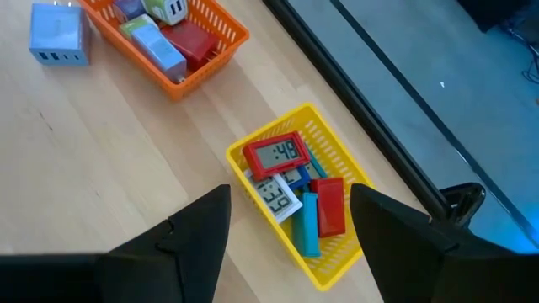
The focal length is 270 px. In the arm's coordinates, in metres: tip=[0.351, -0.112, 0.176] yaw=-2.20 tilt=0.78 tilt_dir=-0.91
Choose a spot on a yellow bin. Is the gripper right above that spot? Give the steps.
Yellow bin: pixel (295, 198)
Where the gripper would land: (229, 234)
Offset right in the image ≈ 0.058 m
Offset up in the image ≈ 0.034 m
Image right, in the arm's axes = (cos(yaw), sin(yaw)) = (cos(-2.20), sin(-2.20)) = (-0.589, -0.808)
Image up, in the arm's axes = (-sin(yaw), cos(yaw)) = (0.808, -0.589)
Move = offset right × image right + offset up × image up = 0.058 × (-0.589, -0.808) + 0.034 × (0.808, -0.589) = (-0.007, -0.067) m
Target = tip + move = (0.351, -0.112) + (-0.007, -0.067) = (0.344, -0.179) m
Length of the move = √((-0.007)² + (-0.067)²) = 0.067 m
Lined up (within 0.02 m)? 0.067 ≥ 0.02, so no
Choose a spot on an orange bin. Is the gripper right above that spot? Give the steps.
Orange bin: pixel (169, 34)
Where the gripper would land: (229, 234)
Offset right in the image ≈ -0.085 m
Offset up in the image ≈ 0.213 m
Image right, in the arm's axes = (cos(yaw), sin(yaw)) = (cos(-2.20), sin(-2.20)) = (-0.589, -0.808)
Image up, in the arm's axes = (-sin(yaw), cos(yaw)) = (0.808, -0.589)
Move = offset right × image right + offset up × image up = -0.085 × (-0.589, -0.808) + 0.213 × (0.808, -0.589) = (0.222, -0.057) m
Target = tip + move = (0.351, -0.112) + (0.222, -0.057) = (0.573, -0.169) m
Length of the move = √(0.222² + (-0.057)²) = 0.229 m
Lined up (within 0.02 m)? 0.229 ≥ 0.02, so no
